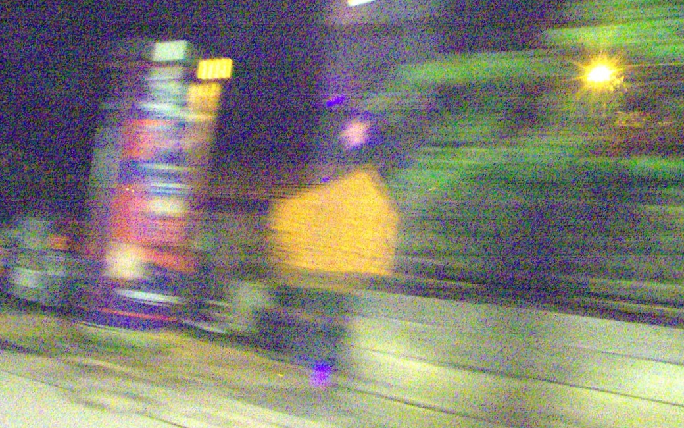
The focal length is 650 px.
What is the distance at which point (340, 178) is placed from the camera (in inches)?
618

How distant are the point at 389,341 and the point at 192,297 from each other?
9.57 meters

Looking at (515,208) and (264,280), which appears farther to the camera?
(264,280)

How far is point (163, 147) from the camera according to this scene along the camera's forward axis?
8.92 metres

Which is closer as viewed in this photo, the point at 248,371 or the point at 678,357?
the point at 678,357

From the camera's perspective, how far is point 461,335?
5.53m

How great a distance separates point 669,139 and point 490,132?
186cm

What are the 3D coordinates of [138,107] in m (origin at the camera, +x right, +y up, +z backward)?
(-2.80, 1.40, -8.91)

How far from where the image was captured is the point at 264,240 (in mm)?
13476

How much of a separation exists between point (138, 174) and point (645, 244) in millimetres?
6328

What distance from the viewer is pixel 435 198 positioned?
5934 millimetres

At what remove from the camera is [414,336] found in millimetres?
5734

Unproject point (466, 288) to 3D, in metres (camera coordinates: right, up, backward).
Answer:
(1.05, -0.61, -5.54)

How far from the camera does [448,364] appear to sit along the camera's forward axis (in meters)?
5.54

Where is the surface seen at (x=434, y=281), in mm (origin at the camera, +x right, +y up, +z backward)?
(841, -598, -5981)

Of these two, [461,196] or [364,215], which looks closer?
[364,215]

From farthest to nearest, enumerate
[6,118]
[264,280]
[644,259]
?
[6,118] > [264,280] > [644,259]

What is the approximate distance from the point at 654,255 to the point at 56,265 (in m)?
11.1

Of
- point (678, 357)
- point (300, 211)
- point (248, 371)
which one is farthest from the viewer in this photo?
point (300, 211)

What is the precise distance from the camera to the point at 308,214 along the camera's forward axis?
14796 millimetres

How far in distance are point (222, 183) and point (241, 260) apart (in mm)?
3104

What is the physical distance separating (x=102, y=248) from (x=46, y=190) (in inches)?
423

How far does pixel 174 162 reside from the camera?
9.04m
